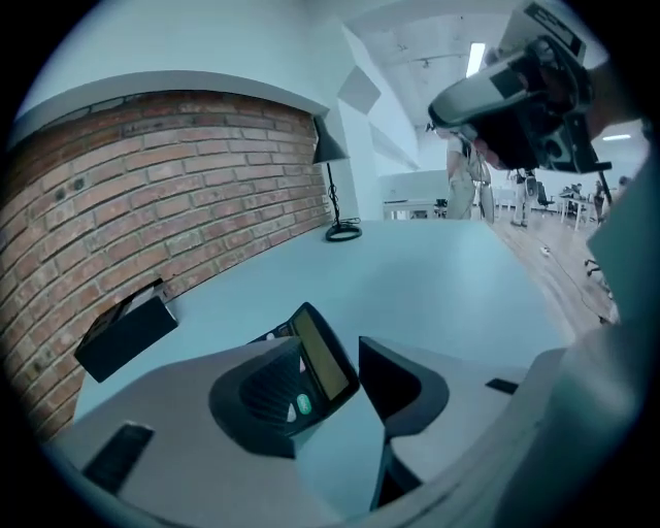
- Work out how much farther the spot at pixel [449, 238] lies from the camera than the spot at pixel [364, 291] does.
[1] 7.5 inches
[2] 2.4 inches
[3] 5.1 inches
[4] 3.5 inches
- 3
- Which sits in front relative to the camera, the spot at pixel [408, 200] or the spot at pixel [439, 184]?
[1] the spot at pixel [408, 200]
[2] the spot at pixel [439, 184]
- 2
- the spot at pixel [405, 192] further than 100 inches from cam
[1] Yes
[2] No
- 2
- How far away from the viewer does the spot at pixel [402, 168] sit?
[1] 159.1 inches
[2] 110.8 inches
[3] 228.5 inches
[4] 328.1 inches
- 2
